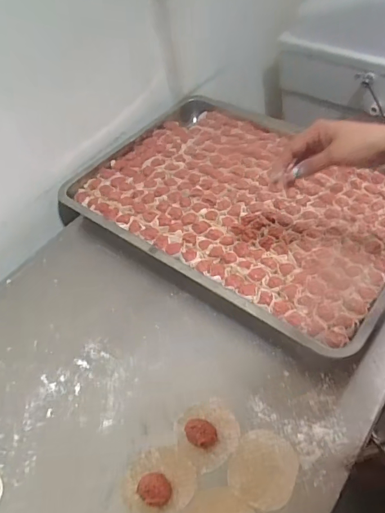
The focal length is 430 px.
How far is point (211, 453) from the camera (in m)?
0.523
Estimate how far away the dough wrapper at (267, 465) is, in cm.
51.1
